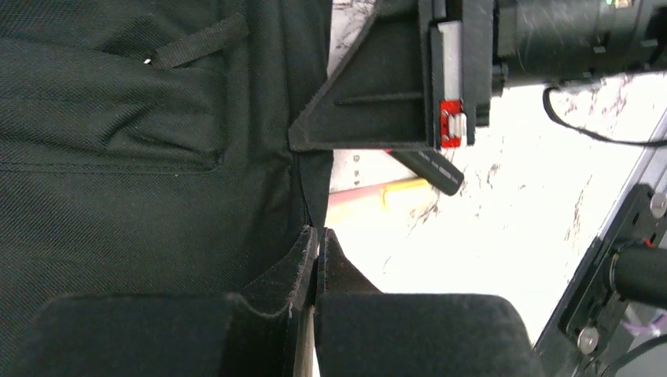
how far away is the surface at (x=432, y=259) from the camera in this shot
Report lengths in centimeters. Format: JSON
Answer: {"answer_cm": 29.9}
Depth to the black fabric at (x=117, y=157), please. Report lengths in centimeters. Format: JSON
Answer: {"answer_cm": 15.1}
